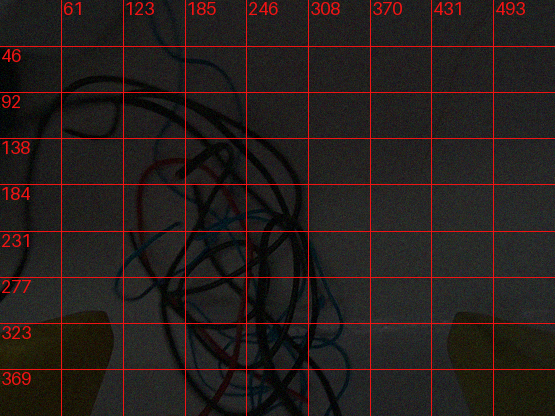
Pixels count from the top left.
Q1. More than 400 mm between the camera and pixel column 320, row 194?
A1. No.

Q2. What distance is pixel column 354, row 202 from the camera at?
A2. 167 mm.

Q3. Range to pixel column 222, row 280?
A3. 191 mm.

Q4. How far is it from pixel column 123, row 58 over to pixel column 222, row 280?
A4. 141 mm.

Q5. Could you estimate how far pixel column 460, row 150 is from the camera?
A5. 148 mm.

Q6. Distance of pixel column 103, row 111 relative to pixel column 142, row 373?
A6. 176 mm.

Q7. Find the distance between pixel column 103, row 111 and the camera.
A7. 208 mm.

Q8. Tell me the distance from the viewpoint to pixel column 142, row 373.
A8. 233 mm.

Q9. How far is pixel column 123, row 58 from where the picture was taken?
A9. 197 mm.

